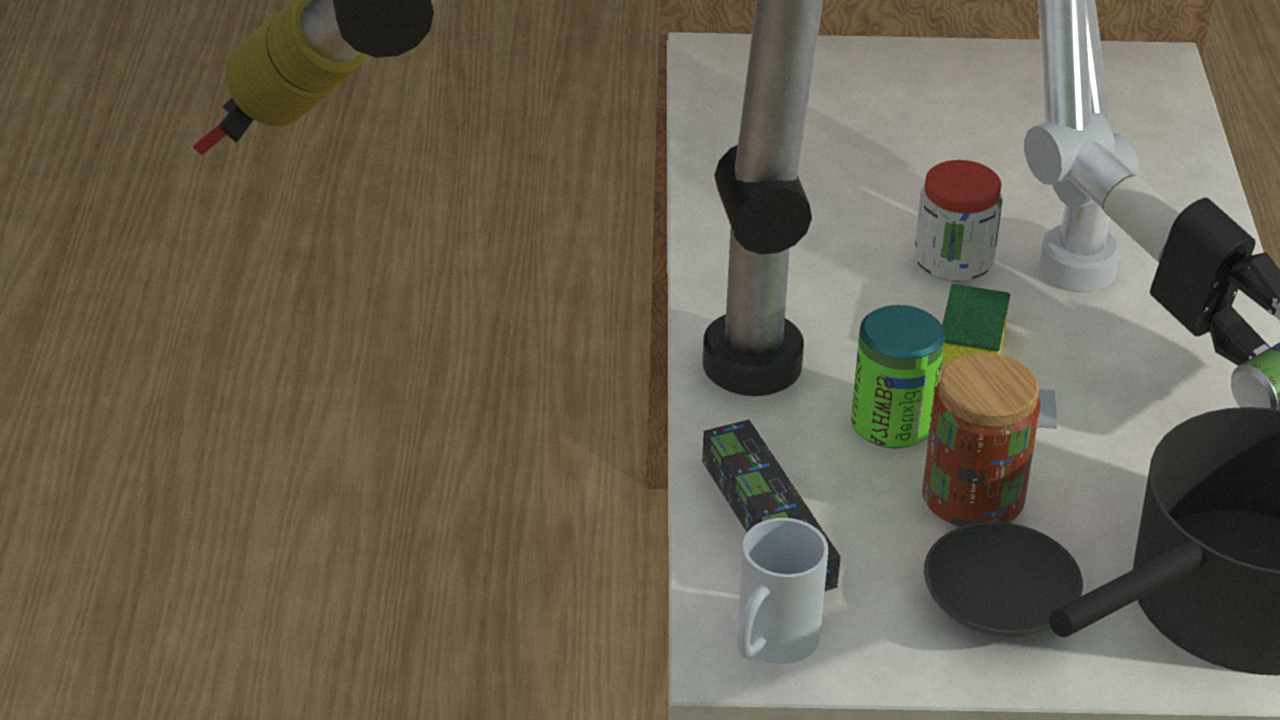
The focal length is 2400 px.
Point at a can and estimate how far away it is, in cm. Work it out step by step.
Location: (896, 375)
Endpoints: (890, 447), (904, 305)
Size in the image = √((904 − 890)² + (447 − 305)²) = 143 px
Real size ≈ 12.7 cm
Distance = focal length × real size / size in the image = 2400 × 12.7 / 143 = 213.1 cm
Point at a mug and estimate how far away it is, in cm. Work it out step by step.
Location: (781, 591)
Endpoints: (778, 663), (787, 518)
Size in the image = √((787 − 778)² + (663 − 518)²) = 145 px
Real size ≈ 11.7 cm
Distance = focal length × real size / size in the image = 2400 × 11.7 / 145 = 193.7 cm
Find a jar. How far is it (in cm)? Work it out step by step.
Location: (958, 220)
Endpoints: (952, 280), (965, 160)
Size in the image = √((965 − 952)² + (280 − 160)²) = 121 px
Real size ≈ 11.5 cm
Distance = focal length × real size / size in the image = 2400 × 11.5 / 121 = 228.1 cm
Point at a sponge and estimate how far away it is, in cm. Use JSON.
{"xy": [974, 321], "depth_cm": 220.6}
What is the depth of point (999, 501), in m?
2.019
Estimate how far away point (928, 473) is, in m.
2.041
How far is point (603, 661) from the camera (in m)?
2.855
